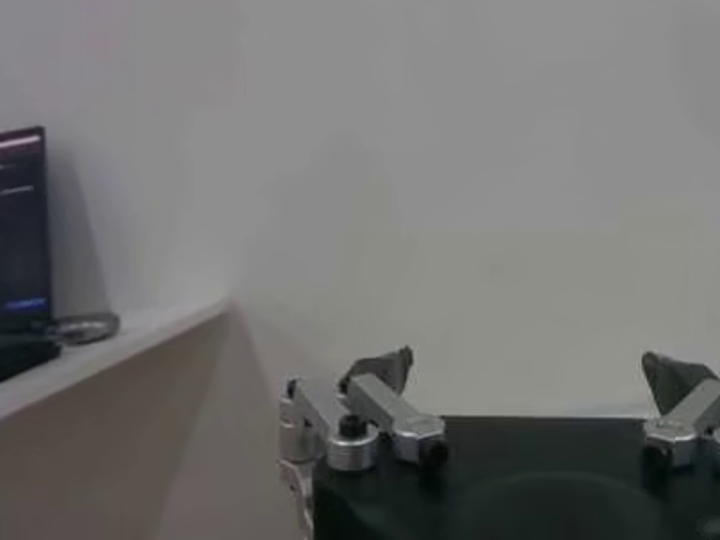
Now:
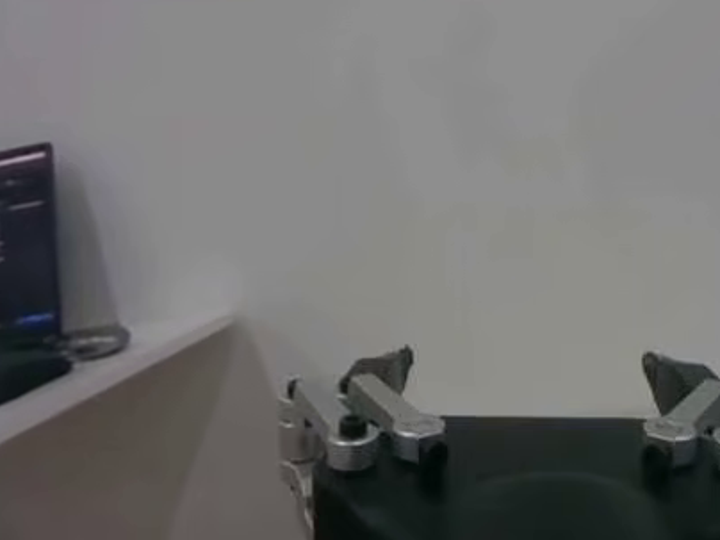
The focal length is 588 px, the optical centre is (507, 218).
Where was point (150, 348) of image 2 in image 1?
[141, 334]
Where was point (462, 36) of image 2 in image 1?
[459, 24]
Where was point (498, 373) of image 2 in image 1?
[491, 364]
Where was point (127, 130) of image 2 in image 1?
[120, 115]
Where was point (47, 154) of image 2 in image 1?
[40, 138]
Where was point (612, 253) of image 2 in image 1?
[607, 245]
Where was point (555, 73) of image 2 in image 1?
[552, 63]
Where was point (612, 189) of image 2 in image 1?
[608, 181]
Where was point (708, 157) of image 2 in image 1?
[705, 150]
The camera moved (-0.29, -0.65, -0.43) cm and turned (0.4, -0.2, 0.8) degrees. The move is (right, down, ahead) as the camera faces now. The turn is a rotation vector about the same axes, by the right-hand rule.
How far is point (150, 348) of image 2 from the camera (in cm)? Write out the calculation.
Same point in image 1: (141, 334)
Lens distortion: small
With the camera's turn undone = (141, 334) rotated by (-0.4, 0.2, -0.8) degrees = (145, 343)
Disparity in x = 145 - 150 = -5 px, too small to triangulate
Depth by eye ~ 61.4 cm
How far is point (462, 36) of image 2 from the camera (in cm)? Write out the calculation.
Same point in image 1: (459, 24)
Lens distortion: small
With the camera's turn undone = (459, 24) rotated by (-0.4, 0.2, -0.8) degrees = (459, 29)
Disparity in y = 29 - 36 = -7 px, too small to triangulate
Depth by eye ~ 68.3 cm
